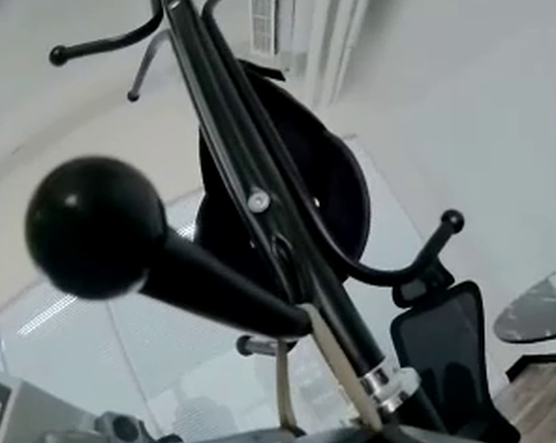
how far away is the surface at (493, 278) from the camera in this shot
~1530 millimetres
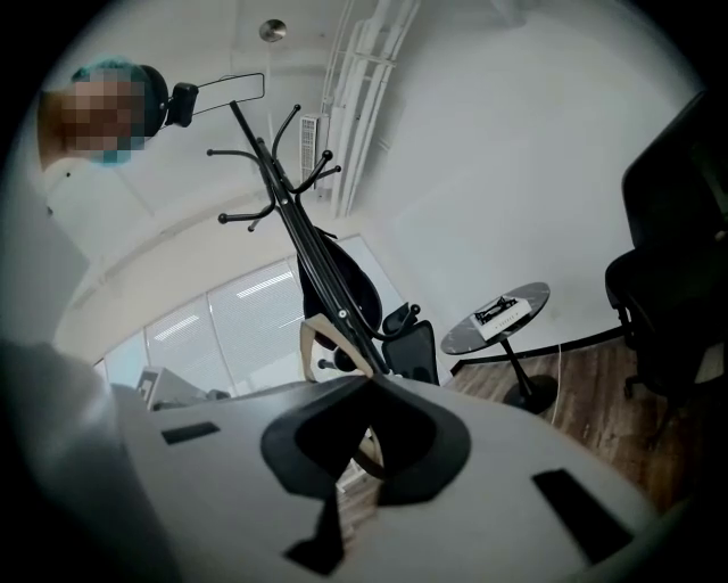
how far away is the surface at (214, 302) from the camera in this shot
~1577 millimetres
